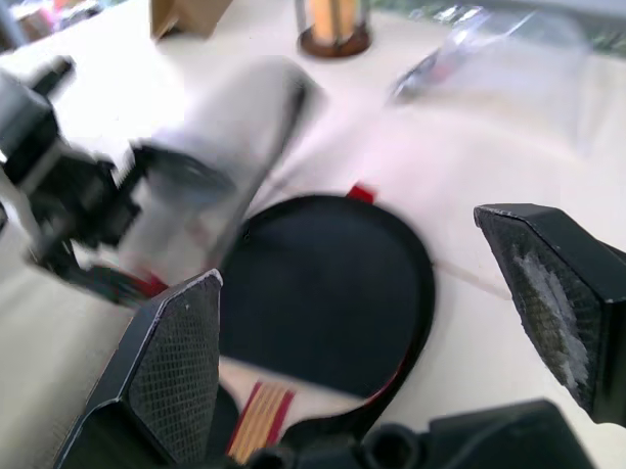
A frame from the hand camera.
### What's the straight distance from pixel (422,283) over to the table tennis paddle seen at (325,295) in cm?
approximately 7.9cm

### distance from camera to the table tennis paddle seen at (325,295) in cm?
approximately 30.1cm

### Pixel (330,235) — depth in cm?
approximately 33.9cm

### what is distance of pixel (481,442) to the camera
Answer in cm.
approximately 4.4cm

